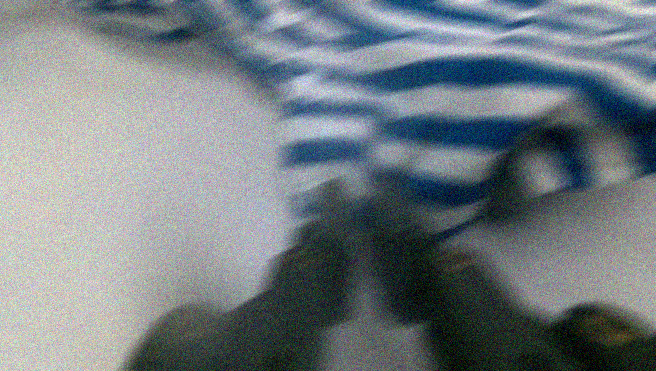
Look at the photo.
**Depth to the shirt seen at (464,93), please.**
roughly 0.092 m

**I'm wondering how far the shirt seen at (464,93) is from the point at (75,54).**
roughly 0.216 m

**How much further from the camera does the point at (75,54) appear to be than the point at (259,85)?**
roughly 0.028 m

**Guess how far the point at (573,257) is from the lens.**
roughly 0.112 m

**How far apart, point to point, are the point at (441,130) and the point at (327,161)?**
roughly 0.037 m

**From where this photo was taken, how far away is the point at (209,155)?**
roughly 0.148 m

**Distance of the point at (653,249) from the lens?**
roughly 0.111 m

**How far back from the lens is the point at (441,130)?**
roughly 0.096 m

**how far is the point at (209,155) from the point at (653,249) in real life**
roughly 0.168 m

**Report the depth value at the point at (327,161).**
roughly 0.111 m

